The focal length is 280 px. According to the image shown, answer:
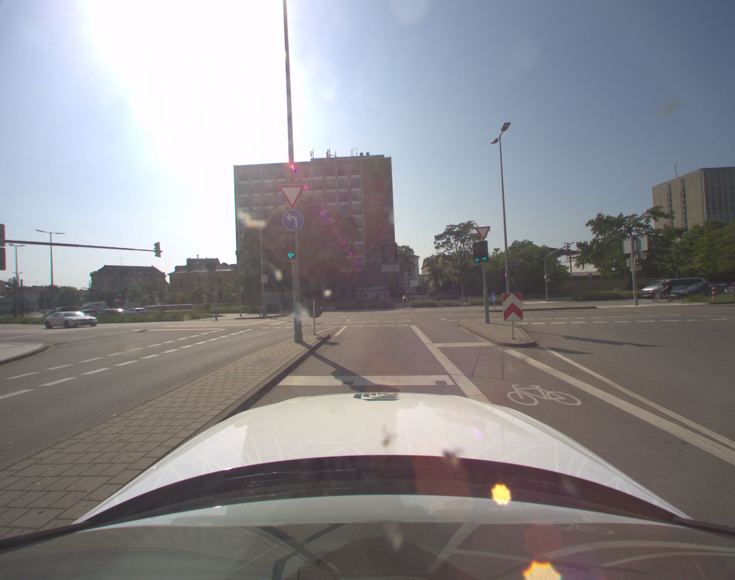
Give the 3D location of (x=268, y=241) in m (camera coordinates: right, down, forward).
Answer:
(-16.92, -7.58, 44.87)

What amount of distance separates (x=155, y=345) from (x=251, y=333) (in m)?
3.29

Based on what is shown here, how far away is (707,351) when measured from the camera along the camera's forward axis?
604 centimetres

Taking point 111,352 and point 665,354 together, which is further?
point 111,352

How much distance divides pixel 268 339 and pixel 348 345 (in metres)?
3.31

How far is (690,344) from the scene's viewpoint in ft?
21.8

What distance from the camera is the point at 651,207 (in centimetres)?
3758

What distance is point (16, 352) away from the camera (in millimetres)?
9981

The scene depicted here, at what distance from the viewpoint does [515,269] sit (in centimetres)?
3537

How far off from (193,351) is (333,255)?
4176cm

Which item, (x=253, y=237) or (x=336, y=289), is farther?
(x=336, y=289)

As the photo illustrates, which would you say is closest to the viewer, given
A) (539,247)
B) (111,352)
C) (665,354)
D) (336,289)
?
(665,354)

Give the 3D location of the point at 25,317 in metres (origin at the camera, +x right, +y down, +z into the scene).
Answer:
(-54.14, 4.44, 42.94)

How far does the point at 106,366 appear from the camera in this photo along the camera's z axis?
6.98 metres

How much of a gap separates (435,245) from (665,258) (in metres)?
37.3

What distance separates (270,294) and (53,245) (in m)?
46.5

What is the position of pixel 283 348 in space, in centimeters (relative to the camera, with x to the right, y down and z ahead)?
(-237, 158, 730)

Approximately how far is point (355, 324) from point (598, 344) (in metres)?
9.28

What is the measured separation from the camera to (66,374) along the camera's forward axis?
6.15m

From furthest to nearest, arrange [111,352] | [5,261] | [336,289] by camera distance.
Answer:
[336,289] > [5,261] > [111,352]

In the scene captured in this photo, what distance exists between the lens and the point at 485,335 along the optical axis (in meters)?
8.31

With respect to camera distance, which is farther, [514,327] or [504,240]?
[504,240]

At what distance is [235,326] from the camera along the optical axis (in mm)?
16191
